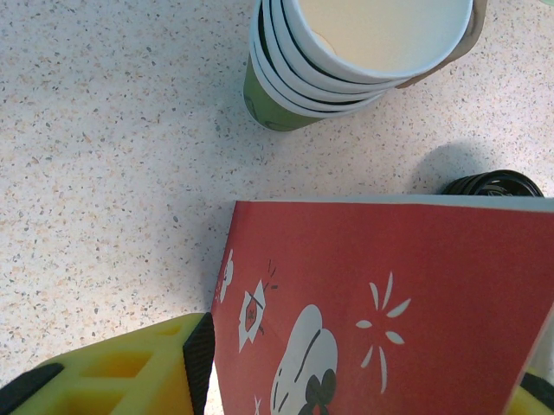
the spot at pixel (230, 39) distance to camera: 0.293 m
the spot at pixel (293, 373) depth from viewpoint: 0.102 m
viewer distance to the spot at pixel (152, 18): 0.276 m
the spot at pixel (80, 31) depth value: 0.262 m
viewer distance to the spot at pixel (335, 175): 0.318 m
